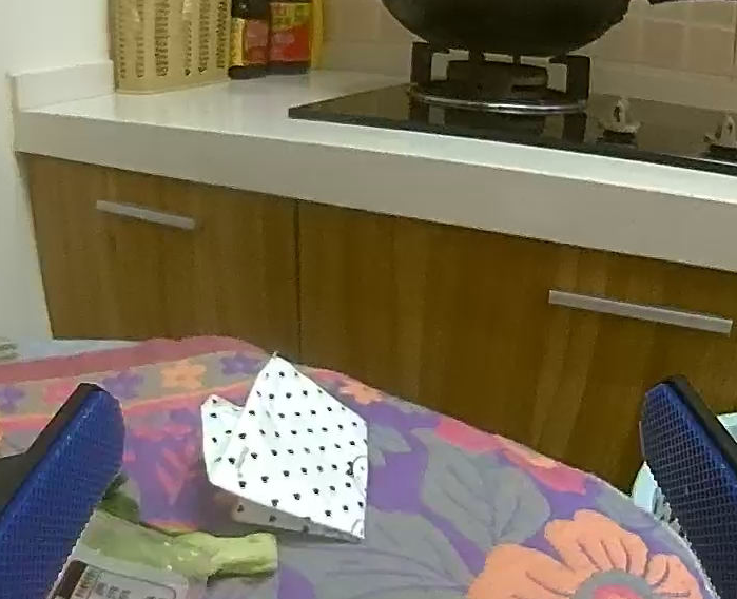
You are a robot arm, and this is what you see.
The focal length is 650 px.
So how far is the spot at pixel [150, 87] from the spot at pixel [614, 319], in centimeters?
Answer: About 63.4cm
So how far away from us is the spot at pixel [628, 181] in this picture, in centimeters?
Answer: About 43.0cm
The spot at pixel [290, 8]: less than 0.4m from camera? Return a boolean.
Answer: False
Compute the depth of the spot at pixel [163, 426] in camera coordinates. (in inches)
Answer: About 13.5in
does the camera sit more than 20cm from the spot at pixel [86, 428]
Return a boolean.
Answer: False
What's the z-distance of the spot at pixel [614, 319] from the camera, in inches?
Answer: About 18.8in
